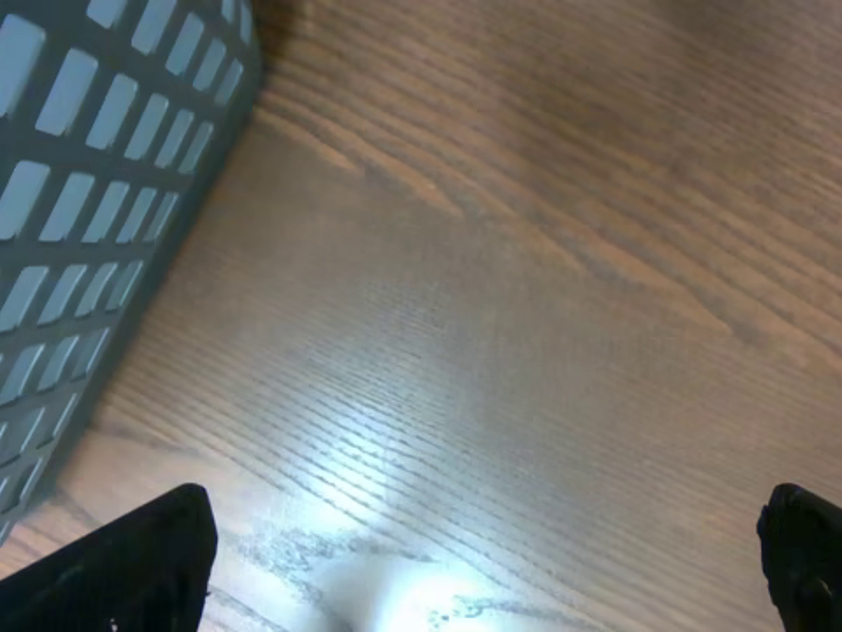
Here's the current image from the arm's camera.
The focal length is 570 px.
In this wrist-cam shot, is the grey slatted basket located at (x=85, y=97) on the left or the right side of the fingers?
left
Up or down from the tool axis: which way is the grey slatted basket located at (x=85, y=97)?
up
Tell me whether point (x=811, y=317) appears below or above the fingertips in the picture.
above
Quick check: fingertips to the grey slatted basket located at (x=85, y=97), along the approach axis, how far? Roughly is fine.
0.12 m
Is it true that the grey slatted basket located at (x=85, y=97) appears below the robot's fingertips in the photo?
no
